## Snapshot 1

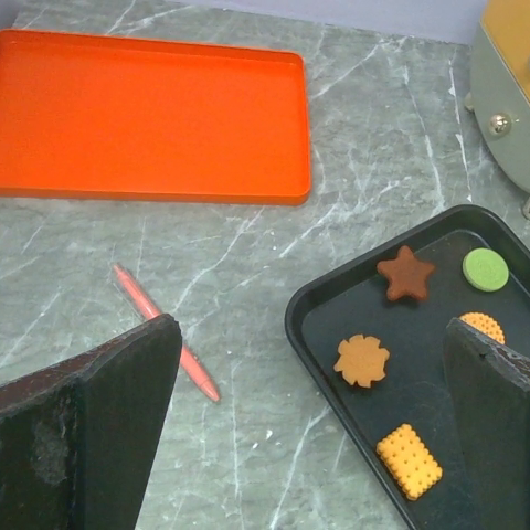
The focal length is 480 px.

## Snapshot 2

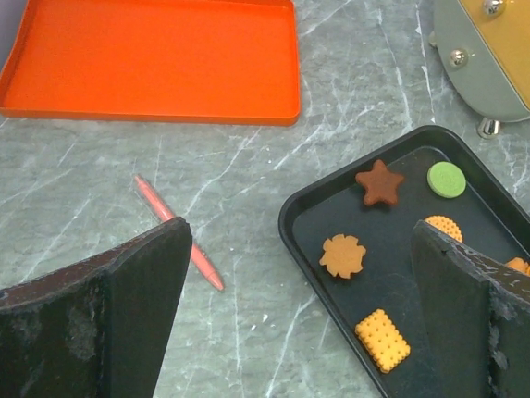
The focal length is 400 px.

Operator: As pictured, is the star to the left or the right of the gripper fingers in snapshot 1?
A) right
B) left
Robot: A
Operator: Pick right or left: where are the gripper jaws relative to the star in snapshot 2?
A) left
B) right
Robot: A
